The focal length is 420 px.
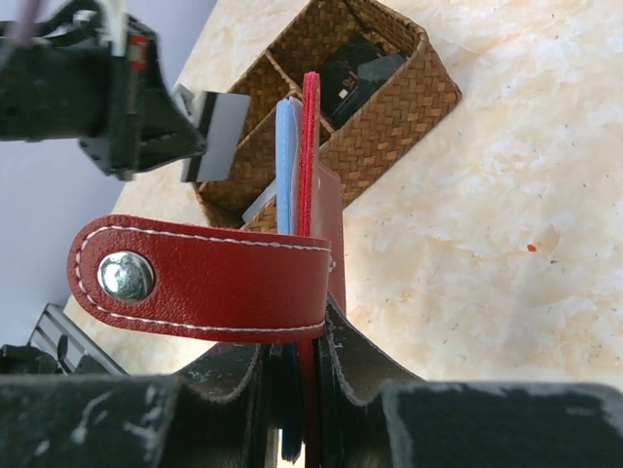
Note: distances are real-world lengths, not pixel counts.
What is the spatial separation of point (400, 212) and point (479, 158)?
81 mm

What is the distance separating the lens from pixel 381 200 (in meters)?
0.403

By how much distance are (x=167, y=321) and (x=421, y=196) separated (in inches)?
13.24

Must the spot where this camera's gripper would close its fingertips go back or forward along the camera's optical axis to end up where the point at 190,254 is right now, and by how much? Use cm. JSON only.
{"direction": "back", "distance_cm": 7.9}

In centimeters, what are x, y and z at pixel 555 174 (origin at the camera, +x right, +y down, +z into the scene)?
(18.4, -4.5, 31.7)

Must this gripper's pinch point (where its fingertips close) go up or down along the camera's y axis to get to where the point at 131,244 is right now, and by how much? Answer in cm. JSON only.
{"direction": "up", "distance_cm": 2.0}

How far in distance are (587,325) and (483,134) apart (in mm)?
177

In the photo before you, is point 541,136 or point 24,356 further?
point 24,356

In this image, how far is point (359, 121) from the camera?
13.99 inches

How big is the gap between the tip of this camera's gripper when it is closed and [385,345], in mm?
219

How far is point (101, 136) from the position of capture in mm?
274

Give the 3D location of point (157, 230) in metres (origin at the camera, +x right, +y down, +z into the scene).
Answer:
(-0.025, -0.001, 0.068)

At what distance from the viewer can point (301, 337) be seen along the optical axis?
84 mm

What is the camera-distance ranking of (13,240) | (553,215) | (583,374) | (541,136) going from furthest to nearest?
(13,240), (541,136), (553,215), (583,374)

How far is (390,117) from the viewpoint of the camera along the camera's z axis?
36.6 centimetres

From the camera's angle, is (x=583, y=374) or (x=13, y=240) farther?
(x=13, y=240)

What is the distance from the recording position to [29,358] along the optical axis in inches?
17.69

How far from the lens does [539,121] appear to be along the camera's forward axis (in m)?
0.339

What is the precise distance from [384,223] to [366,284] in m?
0.059

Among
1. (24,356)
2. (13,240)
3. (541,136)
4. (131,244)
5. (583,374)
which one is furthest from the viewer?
(13,240)

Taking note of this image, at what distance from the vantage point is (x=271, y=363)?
82mm

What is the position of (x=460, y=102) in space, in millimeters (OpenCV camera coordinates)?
(139, -122, 391)

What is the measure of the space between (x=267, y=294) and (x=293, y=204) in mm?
36

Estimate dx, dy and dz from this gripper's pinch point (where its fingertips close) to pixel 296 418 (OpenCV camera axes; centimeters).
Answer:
(0.1, 2.3, -4.7)

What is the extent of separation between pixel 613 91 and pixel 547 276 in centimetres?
15.2

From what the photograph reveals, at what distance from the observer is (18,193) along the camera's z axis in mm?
671

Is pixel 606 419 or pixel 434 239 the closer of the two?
pixel 606 419
